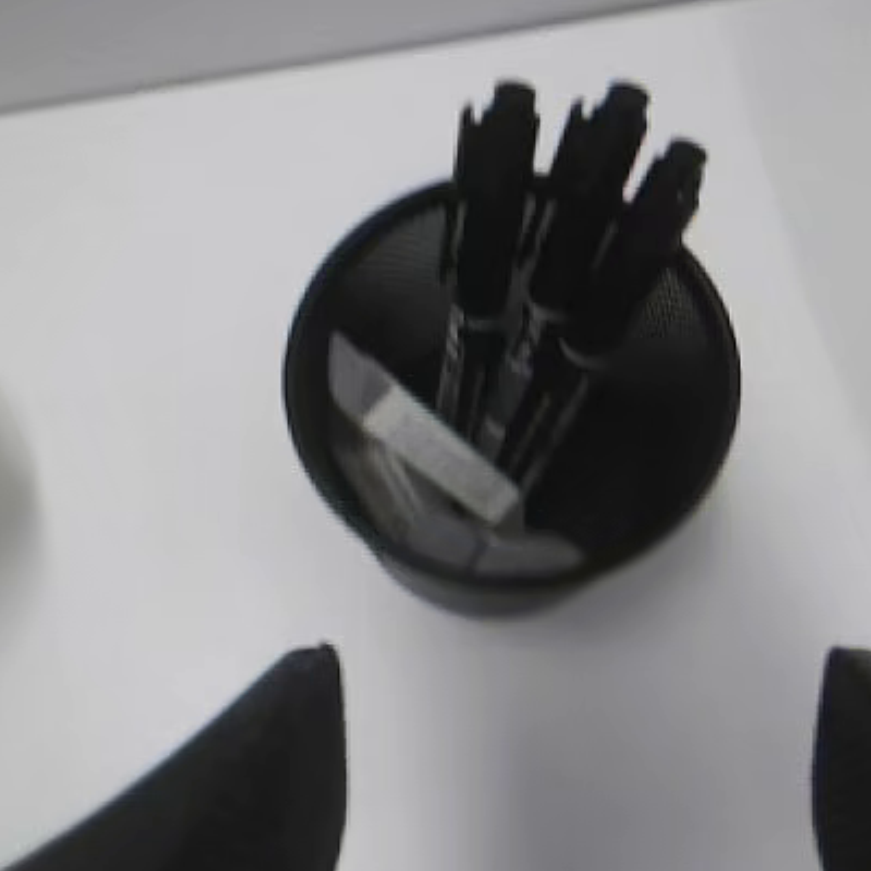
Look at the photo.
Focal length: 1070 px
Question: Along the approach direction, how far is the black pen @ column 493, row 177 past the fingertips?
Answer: 0.077 m

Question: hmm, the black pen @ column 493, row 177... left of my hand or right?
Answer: left

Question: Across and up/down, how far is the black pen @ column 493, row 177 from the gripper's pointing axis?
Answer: 0.013 m to the left, 0.050 m up

